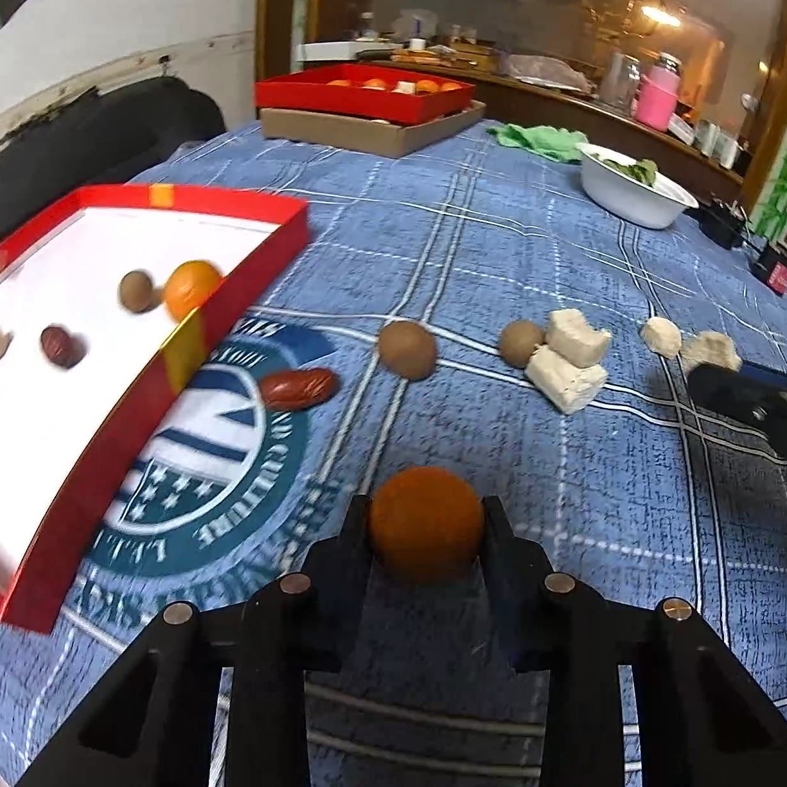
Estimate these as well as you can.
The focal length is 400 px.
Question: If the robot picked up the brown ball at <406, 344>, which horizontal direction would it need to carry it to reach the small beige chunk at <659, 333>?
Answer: Right.

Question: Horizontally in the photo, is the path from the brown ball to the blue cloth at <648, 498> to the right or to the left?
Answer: Right.

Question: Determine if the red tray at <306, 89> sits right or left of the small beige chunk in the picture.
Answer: Left.

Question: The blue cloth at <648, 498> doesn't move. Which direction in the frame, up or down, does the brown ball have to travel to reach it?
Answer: Down.

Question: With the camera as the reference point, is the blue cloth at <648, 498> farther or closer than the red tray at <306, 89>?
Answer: Closer.

